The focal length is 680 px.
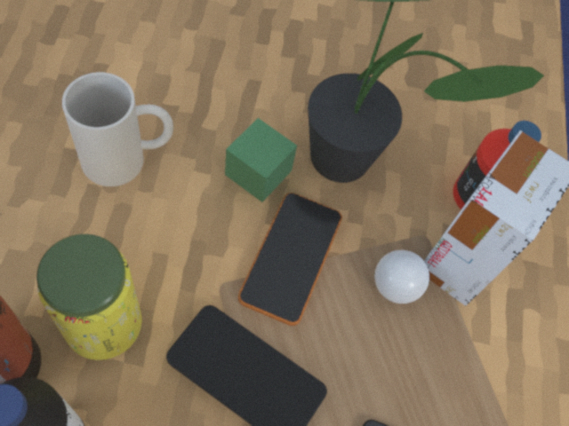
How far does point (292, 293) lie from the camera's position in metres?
0.720

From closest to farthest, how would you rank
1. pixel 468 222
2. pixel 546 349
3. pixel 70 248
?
pixel 70 248, pixel 468 222, pixel 546 349

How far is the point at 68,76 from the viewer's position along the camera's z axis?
0.828 m

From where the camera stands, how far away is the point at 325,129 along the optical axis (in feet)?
2.356

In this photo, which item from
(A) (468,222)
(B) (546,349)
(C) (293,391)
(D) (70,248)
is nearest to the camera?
(D) (70,248)

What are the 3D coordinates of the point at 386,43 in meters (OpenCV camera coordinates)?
(0.136, -0.226, 0.904)

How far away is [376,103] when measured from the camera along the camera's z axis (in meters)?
0.741

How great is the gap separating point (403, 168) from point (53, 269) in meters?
0.431

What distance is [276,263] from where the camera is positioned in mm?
734

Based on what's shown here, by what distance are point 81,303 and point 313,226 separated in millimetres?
290

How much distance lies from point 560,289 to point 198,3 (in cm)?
57.8

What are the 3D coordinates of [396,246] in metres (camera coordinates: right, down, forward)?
(0.126, 0.038, 0.767)

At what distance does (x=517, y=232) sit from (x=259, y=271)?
0.888ft

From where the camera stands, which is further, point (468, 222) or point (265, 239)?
point (265, 239)

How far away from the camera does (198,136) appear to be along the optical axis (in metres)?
0.808

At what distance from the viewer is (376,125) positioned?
72.7 cm

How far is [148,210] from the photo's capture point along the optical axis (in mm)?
757

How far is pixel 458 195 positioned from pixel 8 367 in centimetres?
51.1

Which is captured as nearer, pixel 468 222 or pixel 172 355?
pixel 468 222

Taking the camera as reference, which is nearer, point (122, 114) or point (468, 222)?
point (468, 222)

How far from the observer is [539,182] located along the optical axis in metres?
0.616

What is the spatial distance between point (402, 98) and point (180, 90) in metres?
0.279

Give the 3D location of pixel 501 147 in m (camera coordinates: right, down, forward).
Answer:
(0.226, -0.068, 0.707)
